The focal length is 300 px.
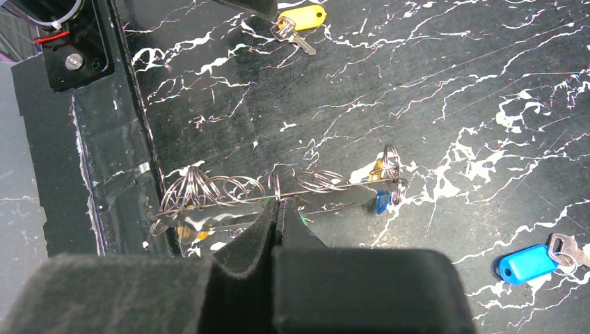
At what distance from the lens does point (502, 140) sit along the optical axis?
0.263 meters

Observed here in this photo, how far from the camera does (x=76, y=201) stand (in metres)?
0.295

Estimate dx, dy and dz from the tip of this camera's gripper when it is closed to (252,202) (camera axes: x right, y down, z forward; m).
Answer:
(-0.030, 0.010, 0.114)

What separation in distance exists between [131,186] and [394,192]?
250 millimetres

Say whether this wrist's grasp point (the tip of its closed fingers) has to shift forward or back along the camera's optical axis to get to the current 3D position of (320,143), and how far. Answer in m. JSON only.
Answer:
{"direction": "forward", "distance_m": 0.131}

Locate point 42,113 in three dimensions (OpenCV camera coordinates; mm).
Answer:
(-272, -61, 320)

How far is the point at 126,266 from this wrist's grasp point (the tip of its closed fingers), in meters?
0.117

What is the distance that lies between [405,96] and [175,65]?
0.233 m

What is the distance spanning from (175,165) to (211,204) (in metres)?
0.060

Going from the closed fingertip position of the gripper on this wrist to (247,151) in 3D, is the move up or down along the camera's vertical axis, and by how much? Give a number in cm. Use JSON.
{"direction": "up", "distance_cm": 3.5}

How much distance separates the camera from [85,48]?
0.325m

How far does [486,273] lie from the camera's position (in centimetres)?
24.4

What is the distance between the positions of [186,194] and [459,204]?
242mm

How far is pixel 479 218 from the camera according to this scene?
25.3 centimetres

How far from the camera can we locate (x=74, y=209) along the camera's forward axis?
294mm

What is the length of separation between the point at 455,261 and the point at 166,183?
26.8cm

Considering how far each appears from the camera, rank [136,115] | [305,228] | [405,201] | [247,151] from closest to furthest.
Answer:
1. [305,228]
2. [405,201]
3. [247,151]
4. [136,115]

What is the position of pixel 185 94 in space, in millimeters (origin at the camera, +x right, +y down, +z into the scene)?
(-112, -76, 305)

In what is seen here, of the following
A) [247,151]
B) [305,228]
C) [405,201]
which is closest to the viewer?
[305,228]

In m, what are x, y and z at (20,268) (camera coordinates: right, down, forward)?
(-0.266, 0.096, 0.289)

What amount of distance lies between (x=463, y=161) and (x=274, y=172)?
0.168 m

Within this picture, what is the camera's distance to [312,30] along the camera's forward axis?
11.95 inches

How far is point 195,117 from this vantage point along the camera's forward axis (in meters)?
0.300

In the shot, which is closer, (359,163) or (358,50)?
(359,163)

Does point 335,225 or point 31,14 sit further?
point 31,14

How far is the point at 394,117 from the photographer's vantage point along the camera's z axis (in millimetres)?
277

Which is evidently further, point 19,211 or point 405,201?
point 19,211
